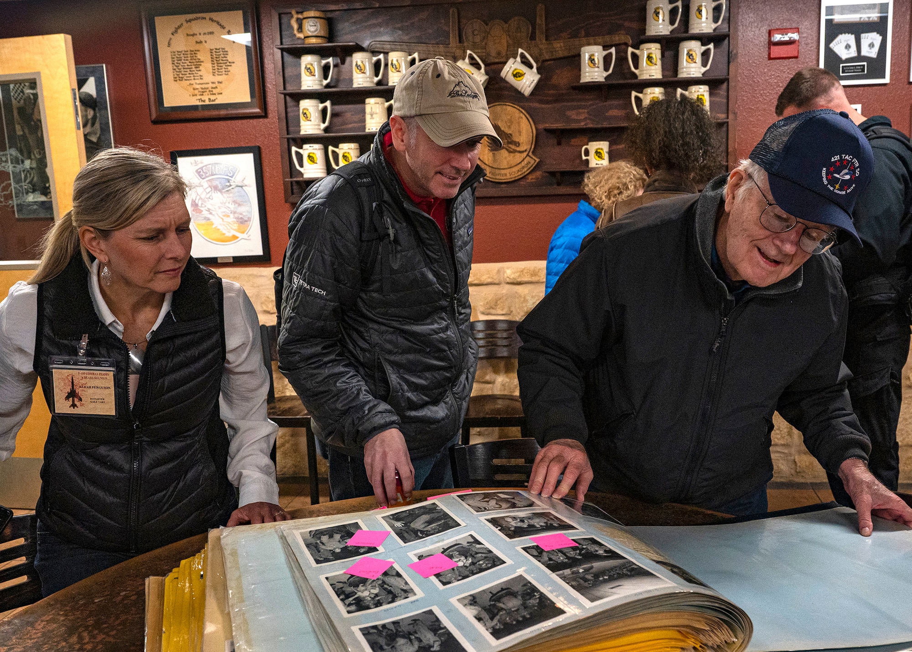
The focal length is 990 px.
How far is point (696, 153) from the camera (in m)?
2.554
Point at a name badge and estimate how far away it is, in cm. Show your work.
Location: (84, 386)
Edge pixels: (50, 370), (116, 402)
Size in pixels = sqrt((116 - 50)^2 + (402 - 370)^2) = 73 px
True size: about 12.9 cm
Distance = focal length * true size / size in pixels = 990 * 12.9 / 73 = 174.9 cm
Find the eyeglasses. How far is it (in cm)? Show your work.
Location: (789, 223)
Edge pixels: (748, 175), (829, 247)
Size in pixels = sqrt((829 - 748)^2 + (247 - 175)^2) = 108 px
True size: about 16.8 cm
Distance = focal length * true size / size in pixels = 990 * 16.8 / 108 = 154.0 cm
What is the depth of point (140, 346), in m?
1.804
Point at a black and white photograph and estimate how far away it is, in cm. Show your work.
Location: (594, 570)
Edge pixels: (520, 548), (665, 586)
Size in pixels = sqrt((665 - 520)^2 + (586 - 548)^2) = 150 px
True size: about 18.1 cm
Distance = focal length * true size / size in pixels = 990 * 18.1 / 150 = 119.5 cm
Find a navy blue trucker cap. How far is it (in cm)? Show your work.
Location: (816, 165)
Edge pixels: (782, 118), (860, 243)
Size in pixels = sqrt((860 - 782)^2 + (243 - 118)^2) = 147 px
True size: about 21.9 cm
Distance = focal length * true size / size in pixels = 990 * 21.9 / 147 = 147.5 cm
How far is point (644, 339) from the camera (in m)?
1.661
